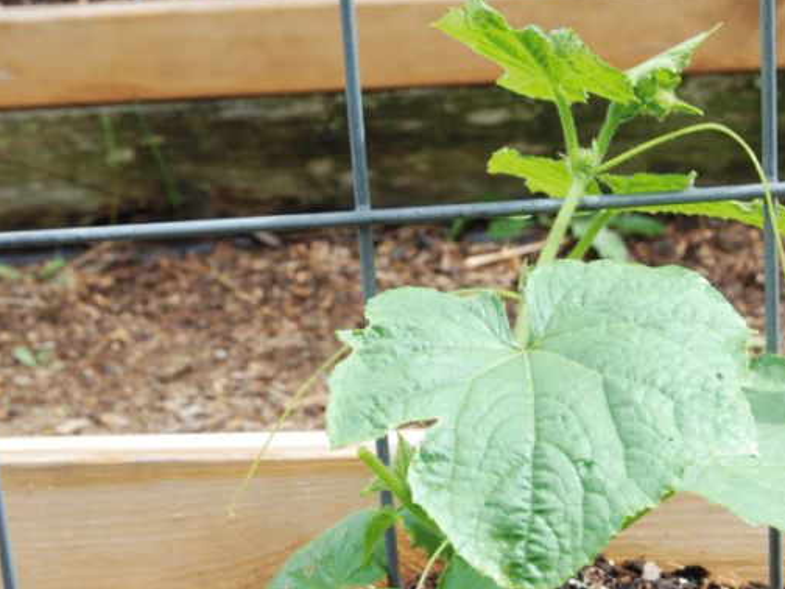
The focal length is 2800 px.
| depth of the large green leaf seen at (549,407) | 99.4 centimetres |
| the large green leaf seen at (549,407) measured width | 14.8 centimetres |
